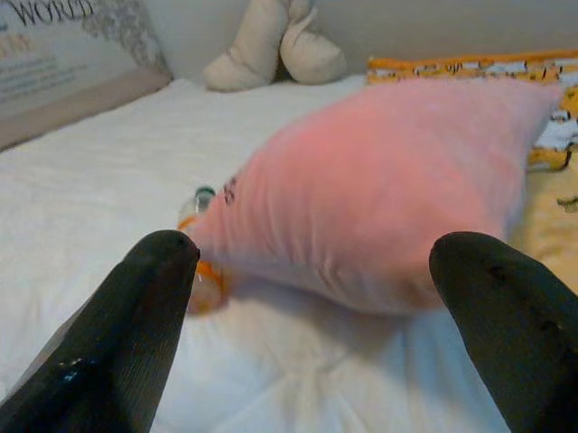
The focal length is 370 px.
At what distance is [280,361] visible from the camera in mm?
296

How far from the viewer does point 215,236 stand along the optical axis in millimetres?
312

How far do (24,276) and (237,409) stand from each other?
0.312 meters

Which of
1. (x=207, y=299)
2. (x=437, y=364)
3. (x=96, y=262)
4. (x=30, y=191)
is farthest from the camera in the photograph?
(x=30, y=191)

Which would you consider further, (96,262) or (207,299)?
(96,262)

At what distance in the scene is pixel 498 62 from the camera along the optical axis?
1085 mm

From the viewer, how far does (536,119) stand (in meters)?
0.360

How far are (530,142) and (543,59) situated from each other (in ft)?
3.207

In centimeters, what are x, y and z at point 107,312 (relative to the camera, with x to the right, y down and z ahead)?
(-3.2, 1.8, 6.4)

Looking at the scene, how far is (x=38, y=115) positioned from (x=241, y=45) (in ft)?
1.988

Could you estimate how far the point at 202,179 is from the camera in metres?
0.609

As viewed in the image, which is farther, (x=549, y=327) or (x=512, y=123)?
(x=512, y=123)

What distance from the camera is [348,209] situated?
0.731ft

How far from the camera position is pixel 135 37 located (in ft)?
4.147

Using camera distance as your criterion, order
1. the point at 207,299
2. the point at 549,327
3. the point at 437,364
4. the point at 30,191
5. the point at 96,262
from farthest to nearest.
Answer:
the point at 30,191
the point at 96,262
the point at 207,299
the point at 437,364
the point at 549,327

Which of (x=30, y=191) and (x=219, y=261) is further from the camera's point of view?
(x=30, y=191)

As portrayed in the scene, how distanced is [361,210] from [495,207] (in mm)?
78

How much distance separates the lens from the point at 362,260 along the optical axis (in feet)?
0.685

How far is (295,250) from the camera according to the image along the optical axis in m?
0.248

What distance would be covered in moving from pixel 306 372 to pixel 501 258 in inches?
9.39

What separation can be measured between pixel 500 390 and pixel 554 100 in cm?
45.3

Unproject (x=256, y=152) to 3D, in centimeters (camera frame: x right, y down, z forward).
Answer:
(-2.8, -5.1, 32.4)

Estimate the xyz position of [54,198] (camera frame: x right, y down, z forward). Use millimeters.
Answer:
(-381, -21, 596)
